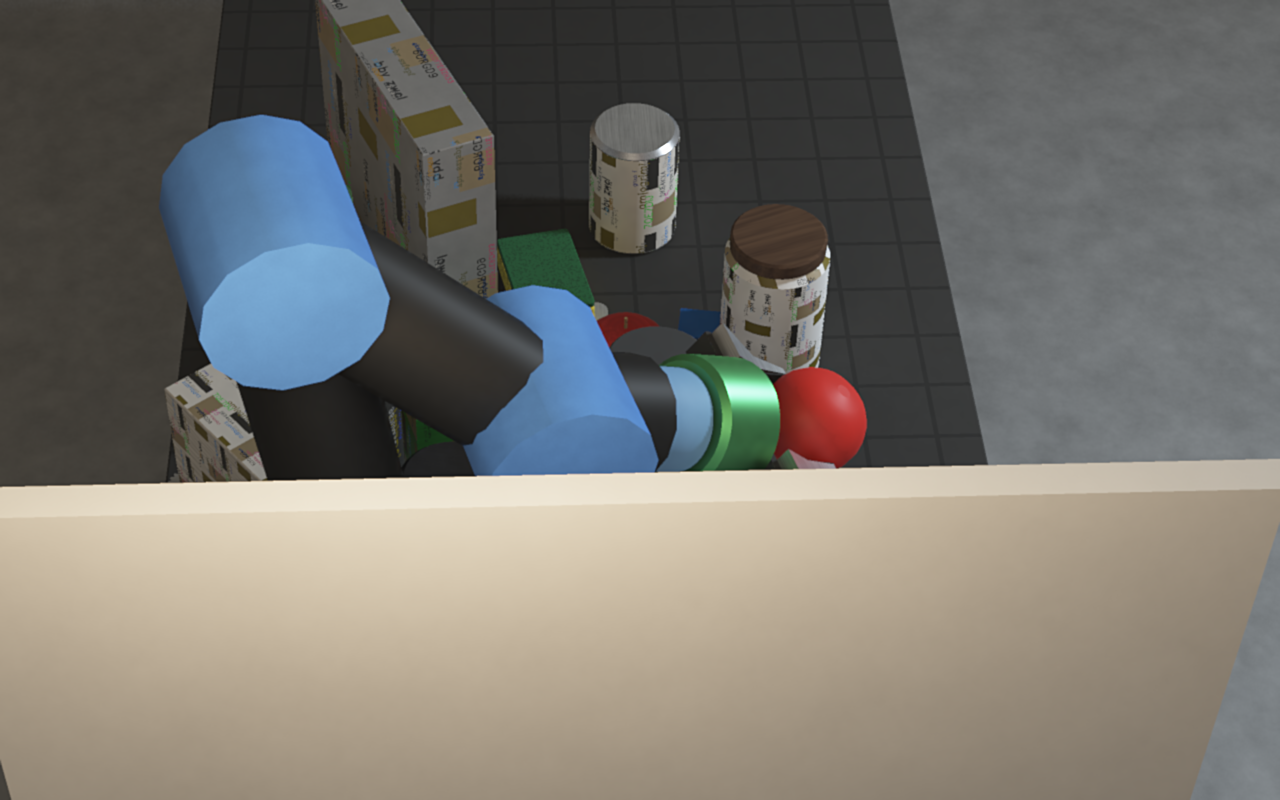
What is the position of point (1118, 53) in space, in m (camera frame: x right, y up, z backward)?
(0.671, 0.486, -3.325)

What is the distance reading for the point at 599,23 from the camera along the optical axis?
224.3 centimetres

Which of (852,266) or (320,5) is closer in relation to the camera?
(320,5)

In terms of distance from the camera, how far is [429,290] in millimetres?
1277

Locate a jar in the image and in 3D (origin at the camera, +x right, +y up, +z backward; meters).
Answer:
[777, 284], at (0.105, 0.088, -1.807)

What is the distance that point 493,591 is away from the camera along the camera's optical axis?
3.898 ft

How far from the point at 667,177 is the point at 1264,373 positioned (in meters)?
1.182

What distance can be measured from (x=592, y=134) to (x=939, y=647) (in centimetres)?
82.0

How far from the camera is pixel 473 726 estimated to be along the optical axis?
126.6cm

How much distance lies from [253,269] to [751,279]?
675mm

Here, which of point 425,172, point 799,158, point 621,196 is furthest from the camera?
point 799,158

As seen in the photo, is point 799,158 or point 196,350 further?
point 799,158

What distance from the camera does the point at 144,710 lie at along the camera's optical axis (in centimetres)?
124.1

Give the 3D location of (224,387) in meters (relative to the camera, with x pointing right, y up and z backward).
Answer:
(-0.281, 0.008, -1.607)

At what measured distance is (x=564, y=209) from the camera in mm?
2052

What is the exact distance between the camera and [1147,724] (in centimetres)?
129.7

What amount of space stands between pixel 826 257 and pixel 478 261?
0.885 feet

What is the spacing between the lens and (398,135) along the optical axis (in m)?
1.727
